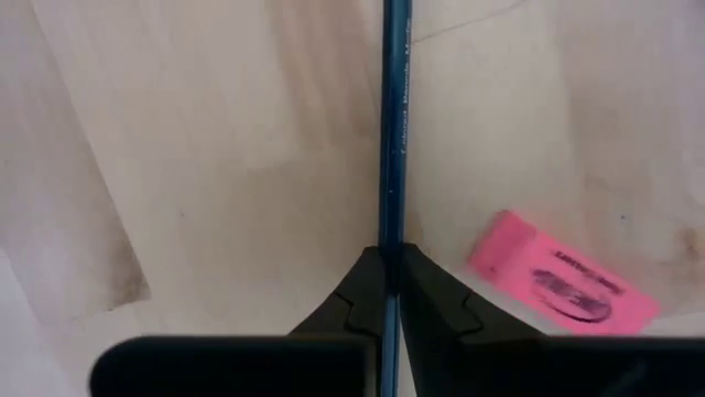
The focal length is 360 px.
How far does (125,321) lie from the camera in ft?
0.331

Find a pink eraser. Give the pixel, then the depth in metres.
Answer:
[562,275], 0.098 metres

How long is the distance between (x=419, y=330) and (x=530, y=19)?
2.97 inches

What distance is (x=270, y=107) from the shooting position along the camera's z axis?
0.283 ft

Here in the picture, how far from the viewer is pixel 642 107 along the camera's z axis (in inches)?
3.43

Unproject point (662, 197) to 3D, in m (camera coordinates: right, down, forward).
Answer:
(0.082, -0.001, 0.093)

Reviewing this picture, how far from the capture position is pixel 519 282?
9.8 cm

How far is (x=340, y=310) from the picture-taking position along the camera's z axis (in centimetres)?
6.6

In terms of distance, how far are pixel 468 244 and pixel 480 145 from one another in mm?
27

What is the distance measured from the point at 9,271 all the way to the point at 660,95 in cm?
17.6

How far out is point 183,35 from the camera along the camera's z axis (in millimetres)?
82

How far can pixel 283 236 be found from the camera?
0.311 feet

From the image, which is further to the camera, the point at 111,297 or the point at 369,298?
the point at 111,297

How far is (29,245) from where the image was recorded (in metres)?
0.095

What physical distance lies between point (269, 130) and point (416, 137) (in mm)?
37

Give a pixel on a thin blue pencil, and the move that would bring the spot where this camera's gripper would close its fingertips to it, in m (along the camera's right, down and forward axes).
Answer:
(393,121), offset (-0.001, -0.038, -0.022)

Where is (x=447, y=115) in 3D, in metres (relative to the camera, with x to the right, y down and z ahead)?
(0.023, -0.021, 0.087)

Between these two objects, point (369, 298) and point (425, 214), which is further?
point (425, 214)
